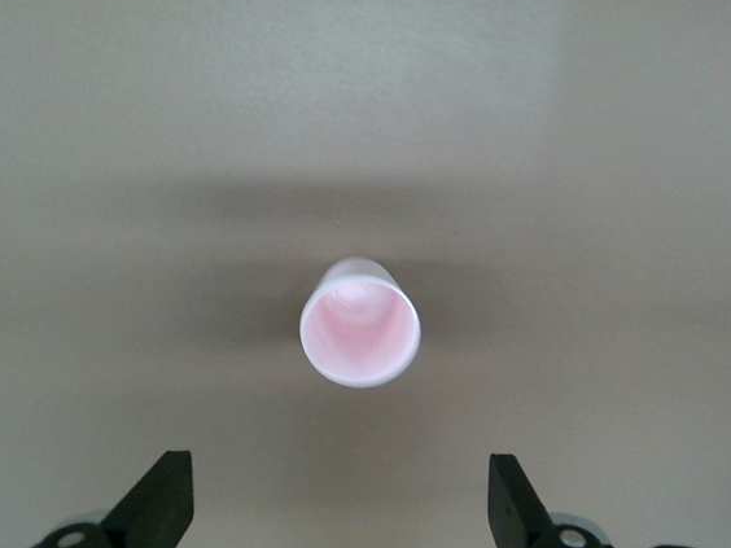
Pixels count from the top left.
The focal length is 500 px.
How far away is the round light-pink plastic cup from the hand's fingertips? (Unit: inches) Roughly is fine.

9 inches

